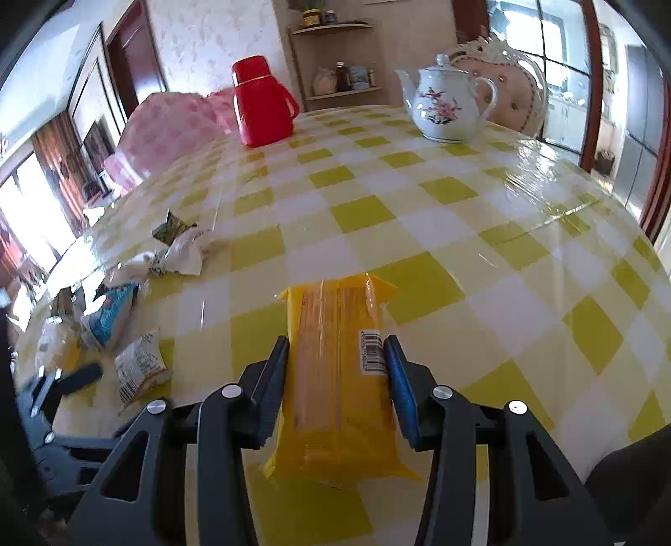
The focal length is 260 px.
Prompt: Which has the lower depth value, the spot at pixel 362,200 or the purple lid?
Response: not in view

Prompt: Checking: how far is the red thermos jug from my camera right now, in cm? Leave out the unit.
Response: 47.8

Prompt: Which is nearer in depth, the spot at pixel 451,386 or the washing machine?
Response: washing machine not found

Prompt: Please compute the straight-line distance between the spot at pixel 390,349 and the white flowered teapot at 447,105. Measure in cm. Leave out the unit.
Response: 41.2

Prompt: The spot at pixel 459,354 or the spot at pixel 461,145: which one is nearer the camera?
Response: spot at pixel 459,354

Prompt: How far into the scene is the spot at pixel 435,286, counting from the camera, in cm? Leave out the unit.
Response: 17.8

